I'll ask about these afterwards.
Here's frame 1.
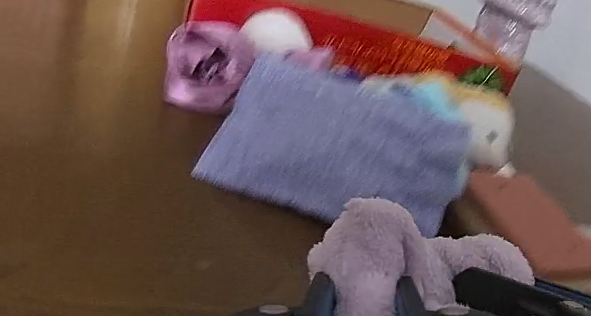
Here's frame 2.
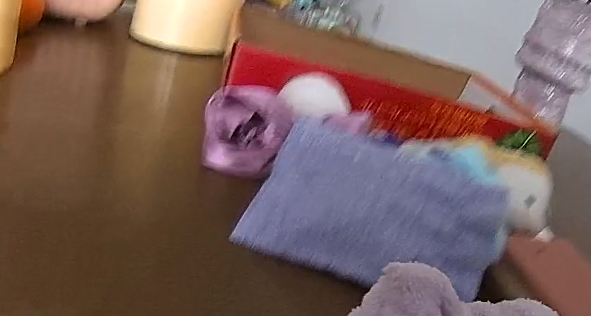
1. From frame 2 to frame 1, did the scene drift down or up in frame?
up
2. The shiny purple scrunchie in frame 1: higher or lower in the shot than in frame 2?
higher
